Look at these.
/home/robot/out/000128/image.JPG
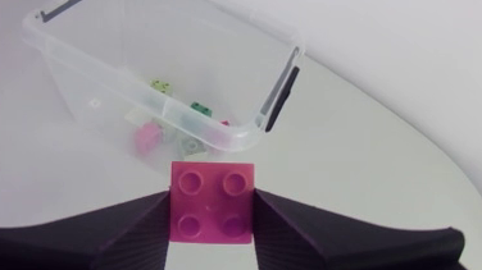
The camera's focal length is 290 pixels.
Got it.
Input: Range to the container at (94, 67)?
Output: 0.221 m
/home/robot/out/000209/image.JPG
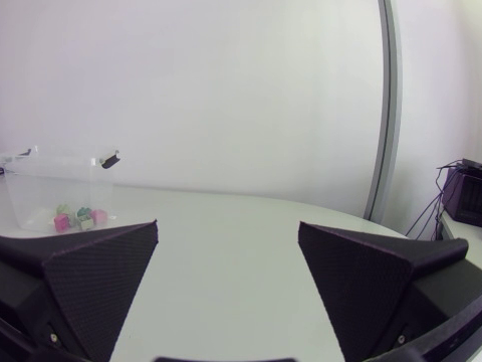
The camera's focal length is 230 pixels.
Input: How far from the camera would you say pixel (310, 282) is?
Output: 0.364 m
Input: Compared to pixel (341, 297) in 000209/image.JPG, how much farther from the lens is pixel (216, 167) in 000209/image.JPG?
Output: 0.734 m
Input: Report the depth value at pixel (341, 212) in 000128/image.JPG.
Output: 0.397 m
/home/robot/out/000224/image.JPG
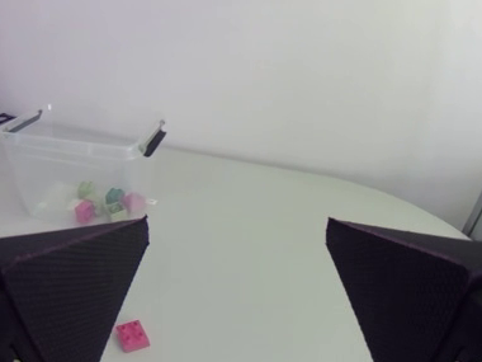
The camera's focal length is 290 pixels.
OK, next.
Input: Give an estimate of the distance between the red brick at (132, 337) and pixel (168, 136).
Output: 0.609 m
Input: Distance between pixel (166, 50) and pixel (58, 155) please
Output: 0.453 m
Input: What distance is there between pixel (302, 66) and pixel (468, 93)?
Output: 0.512 m
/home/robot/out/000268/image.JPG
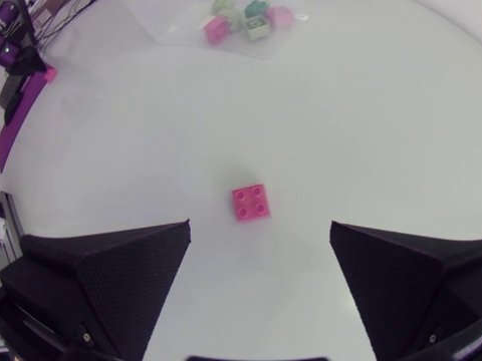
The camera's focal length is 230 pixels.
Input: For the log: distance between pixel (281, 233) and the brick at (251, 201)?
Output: 0.044 m
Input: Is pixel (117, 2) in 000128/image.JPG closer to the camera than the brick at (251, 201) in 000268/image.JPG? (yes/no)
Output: No
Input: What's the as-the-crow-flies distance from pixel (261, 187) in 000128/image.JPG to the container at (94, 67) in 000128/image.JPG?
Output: 0.264 m
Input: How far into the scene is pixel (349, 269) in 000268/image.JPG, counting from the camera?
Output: 0.084 m
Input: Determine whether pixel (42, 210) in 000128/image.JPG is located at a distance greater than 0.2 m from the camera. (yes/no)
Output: Yes
